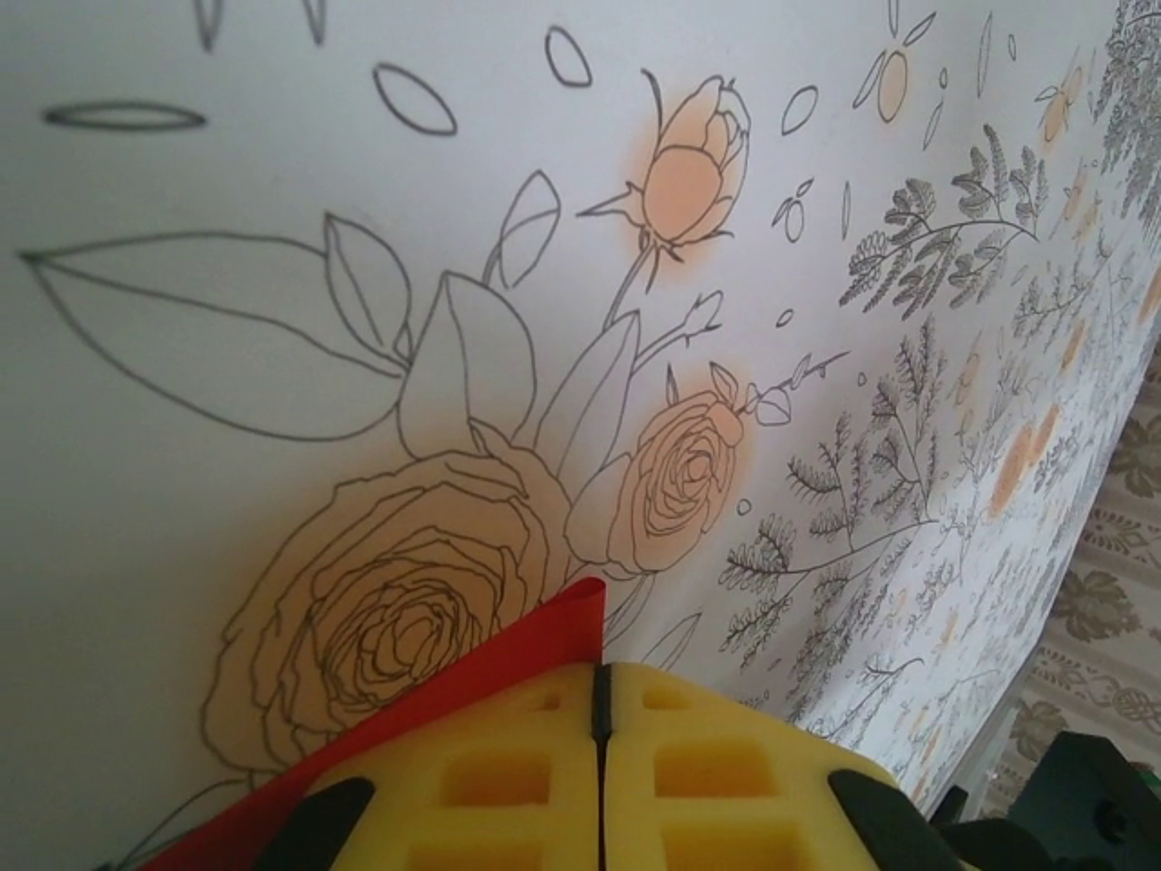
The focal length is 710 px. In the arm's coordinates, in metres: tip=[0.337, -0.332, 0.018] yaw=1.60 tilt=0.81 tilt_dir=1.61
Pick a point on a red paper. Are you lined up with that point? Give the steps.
Red paper: pixel (557, 636)
Where the gripper would land, going straight down: (587, 686)
Gap right in the image: about -0.007 m
Gap up in the image: about 0.013 m
Image right, in the arm's axes = (cos(yaw), sin(yaw)) = (cos(1.60), sin(1.60)) = (-0.029, 1.000)
Image up, in the arm's axes = (-sin(yaw), cos(yaw)) = (-1.000, -0.029)
Move = gap right * image right + gap up * image up = -0.007 * (-0.029, 1.000) + 0.013 * (-1.000, -0.029) = (-0.013, -0.007) m
Goal = tip + move = (0.337, -0.332) + (-0.013, -0.007) = (0.324, -0.339) m
Distance to move = sqrt((-0.013)^2 + (-0.007)^2) = 0.015 m
Lined up (within 0.02 m)? 0.015 < 0.02, so yes
